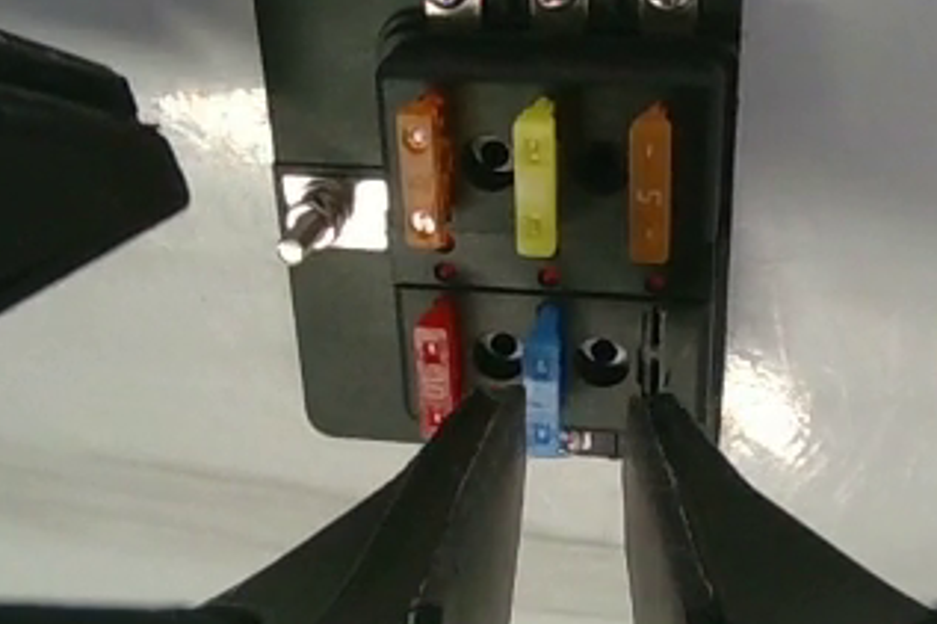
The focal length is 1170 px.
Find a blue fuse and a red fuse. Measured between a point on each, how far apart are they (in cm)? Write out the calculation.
Blue fuse: pixel (542, 362), depth ≈ 16.1 cm
Red fuse: pixel (438, 332), depth ≈ 16.6 cm
Difference across the image ≈ 1.5 cm
Depth difference = 16.6 − 16.1 = 0.5 cm
Distance = √(difference across the image² + depth difference²) = √(1.5² + 0.5²) = 1.6 cm
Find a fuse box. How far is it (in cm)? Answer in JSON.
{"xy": [503, 104], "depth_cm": 15.4}
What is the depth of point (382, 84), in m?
0.155
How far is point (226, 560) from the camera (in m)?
0.225
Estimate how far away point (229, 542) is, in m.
0.223
